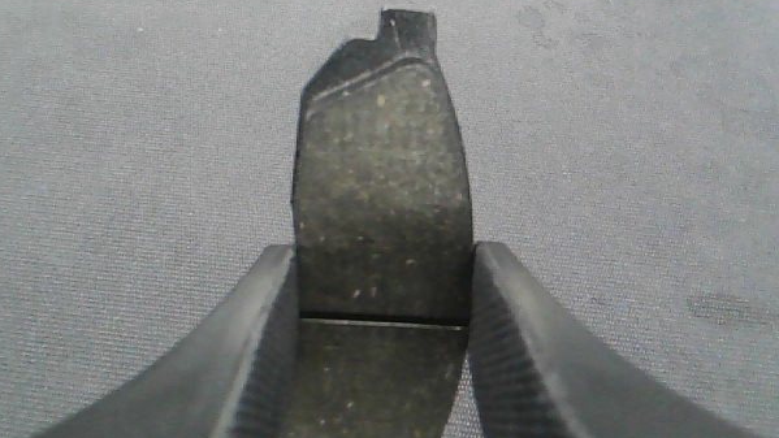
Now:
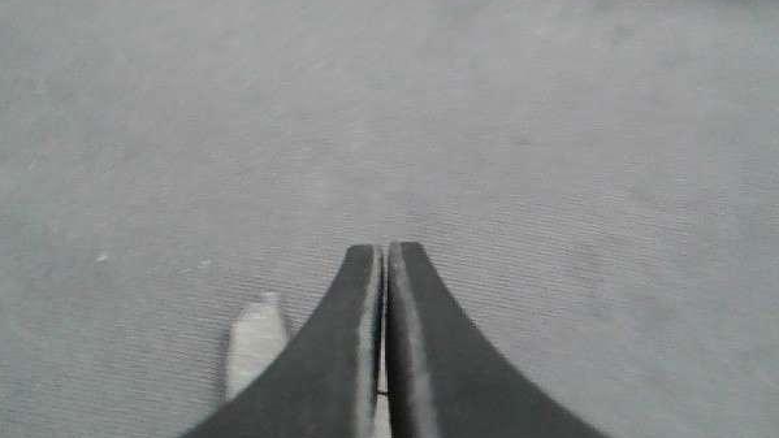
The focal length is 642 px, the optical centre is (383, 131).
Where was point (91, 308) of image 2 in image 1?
[130, 56]
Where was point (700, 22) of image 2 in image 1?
out of view
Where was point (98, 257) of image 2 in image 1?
[137, 30]
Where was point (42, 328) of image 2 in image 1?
[91, 68]
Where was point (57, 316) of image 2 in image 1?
[104, 61]
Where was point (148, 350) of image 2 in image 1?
[174, 77]
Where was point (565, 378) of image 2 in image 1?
[518, 81]
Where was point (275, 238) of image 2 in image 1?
[275, 15]
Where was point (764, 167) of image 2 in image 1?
out of view
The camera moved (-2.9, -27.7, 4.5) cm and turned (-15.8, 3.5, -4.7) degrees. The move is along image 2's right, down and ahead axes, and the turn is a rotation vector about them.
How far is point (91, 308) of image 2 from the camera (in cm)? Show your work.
Same point in image 1: (130, 56)
Lens distortion: small
Without the rotation = (130, 56) rotated by (15.8, -3.5, 4.7) degrees = (76, -165)
Shift in y = -165 - 308 = -473 px
Pixels from centre = -165 - 131 = -296 px
Depth = (focal length × move down - pixels from centre × move ahead) / shift = (642 × (-27.7) - (-296) × 4.5) / (-473) = (-17783.4 - (-1332)) / (-473) = -16451.4 / (-473) = 34.8 cm
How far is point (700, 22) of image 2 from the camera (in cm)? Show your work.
Same point in image 1: out of view, so can't triangulate
Estimated depth ≈ 46.6 cm
